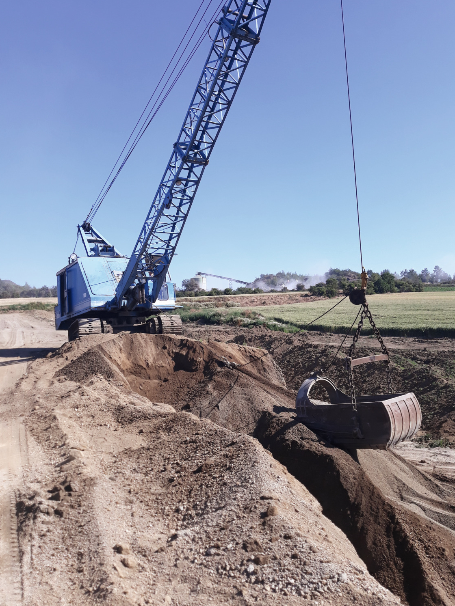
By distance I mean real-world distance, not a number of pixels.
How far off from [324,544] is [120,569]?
1655 millimetres

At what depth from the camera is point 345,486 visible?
5.37 m

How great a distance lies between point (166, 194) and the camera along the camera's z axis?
15.3 metres

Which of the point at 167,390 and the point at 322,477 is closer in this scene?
the point at 322,477

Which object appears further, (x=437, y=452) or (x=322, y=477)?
(x=437, y=452)

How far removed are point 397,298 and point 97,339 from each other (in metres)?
36.7

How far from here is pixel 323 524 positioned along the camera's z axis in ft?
13.9

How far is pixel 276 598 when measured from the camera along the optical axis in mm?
3020

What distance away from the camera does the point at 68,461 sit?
5.68m

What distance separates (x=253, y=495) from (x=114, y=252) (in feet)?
50.7

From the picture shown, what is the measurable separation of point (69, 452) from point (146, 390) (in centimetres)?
469

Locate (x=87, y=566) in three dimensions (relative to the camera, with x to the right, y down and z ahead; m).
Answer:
(-1.13, 2.14, 3.58)

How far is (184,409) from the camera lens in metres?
9.04

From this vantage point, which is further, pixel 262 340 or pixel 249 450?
pixel 262 340

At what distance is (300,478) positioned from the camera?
19.2ft

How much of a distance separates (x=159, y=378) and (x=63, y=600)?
806cm

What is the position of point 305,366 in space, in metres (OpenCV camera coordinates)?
(2.44, 1.98, 13.84)

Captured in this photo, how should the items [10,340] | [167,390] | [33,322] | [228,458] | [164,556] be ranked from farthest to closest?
1. [33,322]
2. [10,340]
3. [167,390]
4. [228,458]
5. [164,556]

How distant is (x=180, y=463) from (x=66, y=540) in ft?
5.50

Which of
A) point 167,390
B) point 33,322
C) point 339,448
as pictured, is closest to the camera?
point 339,448

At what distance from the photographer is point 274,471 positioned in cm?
488

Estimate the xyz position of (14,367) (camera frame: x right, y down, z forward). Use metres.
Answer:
(-6.54, 2.00, 13.52)

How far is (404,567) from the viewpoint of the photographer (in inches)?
172
